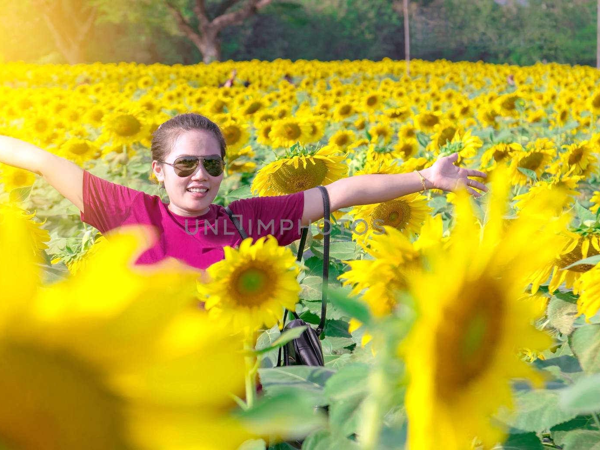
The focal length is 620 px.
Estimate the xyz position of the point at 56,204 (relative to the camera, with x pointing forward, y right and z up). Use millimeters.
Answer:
(3859, -1522, 128)

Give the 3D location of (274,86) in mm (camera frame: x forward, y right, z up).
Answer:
(10188, -416, 2265)

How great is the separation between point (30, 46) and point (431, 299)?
109 ft

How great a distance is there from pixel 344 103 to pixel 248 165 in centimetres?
217

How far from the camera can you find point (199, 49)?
100 ft

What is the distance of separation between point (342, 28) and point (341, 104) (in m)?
30.2

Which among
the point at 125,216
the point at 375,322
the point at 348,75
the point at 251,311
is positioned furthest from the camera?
the point at 348,75

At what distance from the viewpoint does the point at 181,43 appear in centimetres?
3096

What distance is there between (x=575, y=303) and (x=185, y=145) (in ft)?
3.85

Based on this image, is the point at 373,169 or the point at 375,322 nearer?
the point at 375,322

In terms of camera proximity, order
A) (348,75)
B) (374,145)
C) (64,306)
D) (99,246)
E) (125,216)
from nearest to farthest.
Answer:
(64,306)
(99,246)
(125,216)
(374,145)
(348,75)

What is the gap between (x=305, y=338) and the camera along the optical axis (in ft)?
4.51

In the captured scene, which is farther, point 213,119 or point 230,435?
point 213,119

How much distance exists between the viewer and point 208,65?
58.3 feet

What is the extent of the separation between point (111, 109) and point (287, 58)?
26947mm

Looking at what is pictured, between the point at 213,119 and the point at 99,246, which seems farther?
the point at 213,119

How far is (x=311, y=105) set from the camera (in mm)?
8311

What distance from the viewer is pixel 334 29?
111 feet

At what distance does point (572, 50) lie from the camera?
1284 inches

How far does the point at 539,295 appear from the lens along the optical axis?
1.35 meters

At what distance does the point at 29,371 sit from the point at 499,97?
230 inches

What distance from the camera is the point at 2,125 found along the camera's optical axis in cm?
553

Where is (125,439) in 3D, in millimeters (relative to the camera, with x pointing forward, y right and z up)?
(348, -98, -121)
